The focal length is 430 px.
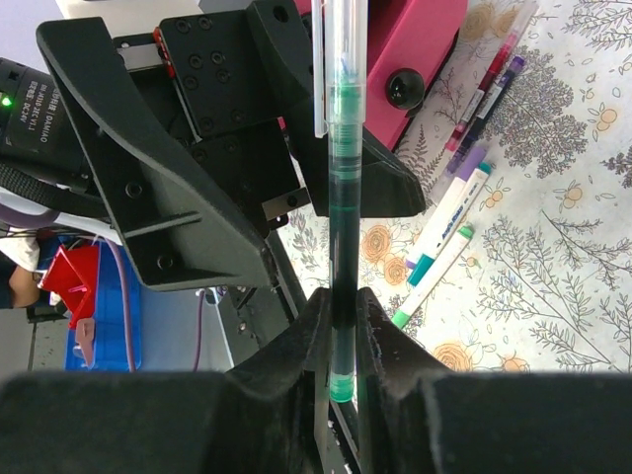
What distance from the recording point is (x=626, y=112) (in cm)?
28.2

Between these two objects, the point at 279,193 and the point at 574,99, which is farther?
the point at 574,99

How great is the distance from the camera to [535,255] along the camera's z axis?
30.8 cm

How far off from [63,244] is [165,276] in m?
0.944

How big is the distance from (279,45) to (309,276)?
13.79 inches

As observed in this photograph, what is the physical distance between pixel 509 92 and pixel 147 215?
322 mm

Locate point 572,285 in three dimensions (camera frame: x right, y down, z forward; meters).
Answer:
(0.178, 0.034, 0.283)

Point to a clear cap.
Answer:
(348, 59)

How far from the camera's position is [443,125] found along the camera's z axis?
16.06 inches

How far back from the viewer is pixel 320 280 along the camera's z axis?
19.39 inches

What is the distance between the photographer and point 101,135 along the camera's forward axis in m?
0.164

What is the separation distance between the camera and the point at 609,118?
29.0cm

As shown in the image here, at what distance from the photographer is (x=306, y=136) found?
0.614 feet

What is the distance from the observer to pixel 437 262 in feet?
1.192

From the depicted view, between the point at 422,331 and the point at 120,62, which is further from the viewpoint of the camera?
the point at 422,331

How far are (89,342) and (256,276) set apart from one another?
0.816 metres

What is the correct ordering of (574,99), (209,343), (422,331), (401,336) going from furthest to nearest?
(209,343)
(422,331)
(574,99)
(401,336)

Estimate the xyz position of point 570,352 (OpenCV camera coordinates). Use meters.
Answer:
(0.172, 0.078, 0.274)
